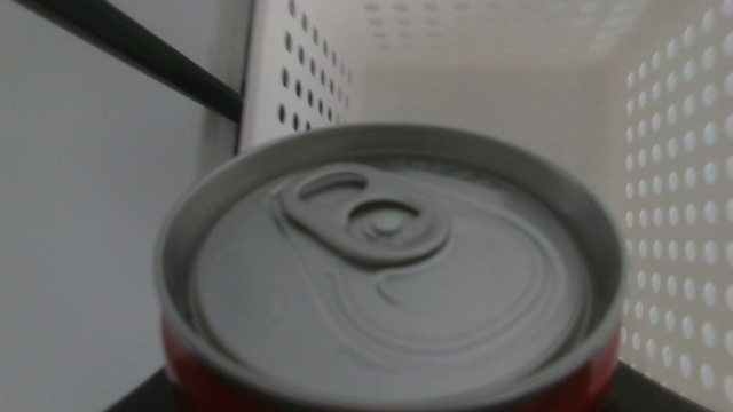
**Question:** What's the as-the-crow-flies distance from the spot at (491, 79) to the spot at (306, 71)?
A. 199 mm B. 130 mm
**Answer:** B. 130 mm

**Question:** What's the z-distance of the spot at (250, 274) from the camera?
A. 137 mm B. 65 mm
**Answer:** A. 137 mm

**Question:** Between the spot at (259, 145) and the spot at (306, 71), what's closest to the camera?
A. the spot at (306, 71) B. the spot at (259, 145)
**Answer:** B. the spot at (259, 145)

